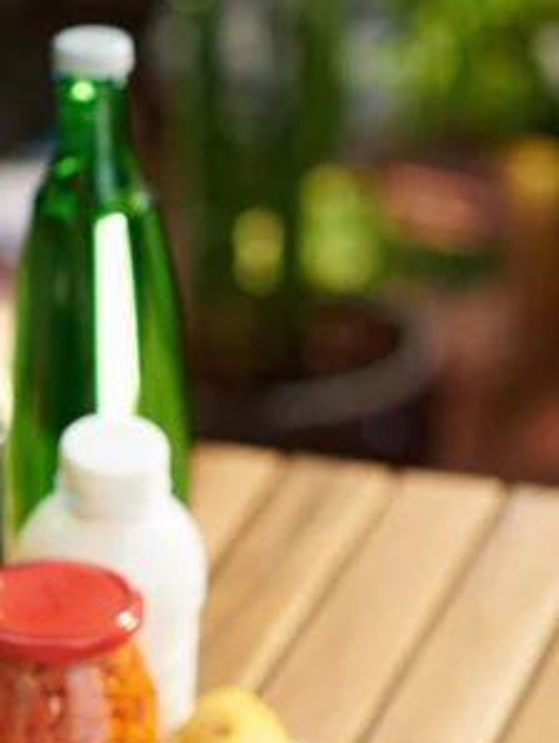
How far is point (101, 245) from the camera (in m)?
1.351
